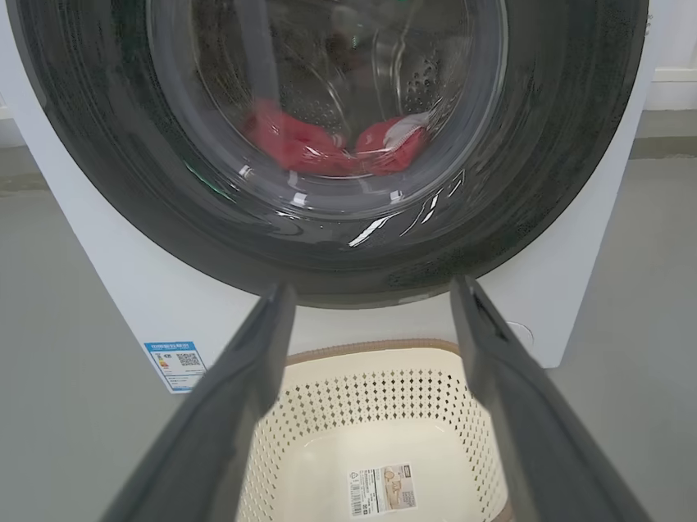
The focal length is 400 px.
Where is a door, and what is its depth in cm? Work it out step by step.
Pixel: (557, 177)
Endpoints: (42, 120), (637, 120)
Span in the image = 637 − 42 = 595 px
True span ≈ 53.3 cm
Depth = focal length × true span / span in the image = 400 × 53.3 / 595 = 35.8 cm
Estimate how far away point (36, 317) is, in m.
0.730
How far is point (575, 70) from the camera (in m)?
0.308
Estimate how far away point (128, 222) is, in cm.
41.0
